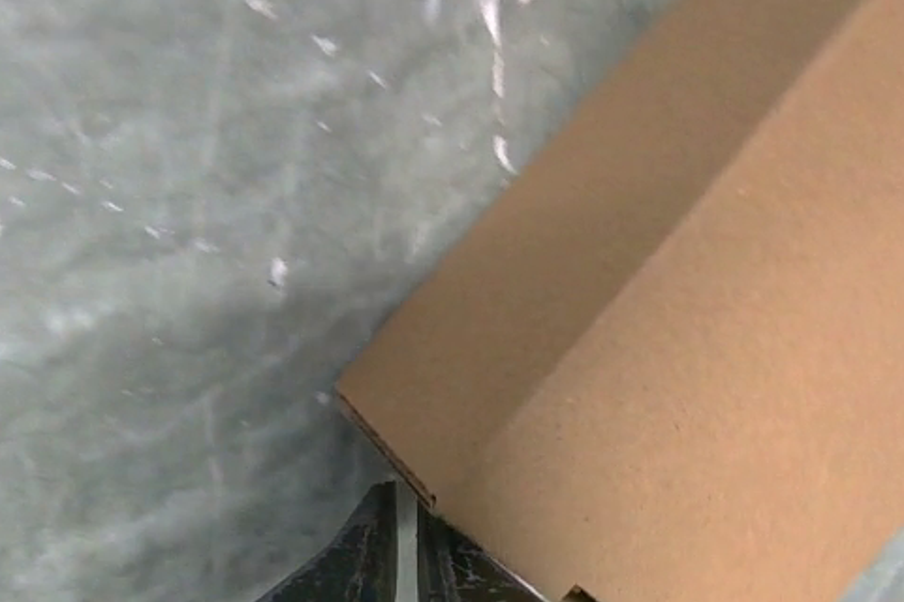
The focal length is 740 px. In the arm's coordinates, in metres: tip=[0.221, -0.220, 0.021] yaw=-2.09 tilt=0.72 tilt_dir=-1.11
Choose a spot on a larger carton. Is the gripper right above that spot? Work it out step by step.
Larger carton: pixel (692, 369)
Going straight down, the gripper lands at: (398, 486)
Error right in the image ≈ 0.040 m
Error up in the image ≈ 0.030 m
Image right, in the arm's axes = (cos(yaw), sin(yaw)) = (cos(-2.09), sin(-2.09)) = (-0.496, -0.868)
Image up, in the arm's axes = (-sin(yaw), cos(yaw)) = (0.868, -0.496)
Move = error right * image right + error up * image up = 0.040 * (-0.496, -0.868) + 0.030 * (0.868, -0.496) = (0.006, -0.050) m
New position = tip + move = (0.221, -0.220) + (0.006, -0.050) = (0.227, -0.270) m
Distance to move = sqrt(0.006^2 + (-0.050)^2) = 0.050 m
Lined up (within 0.02 m)? 0.050 >= 0.02, so no
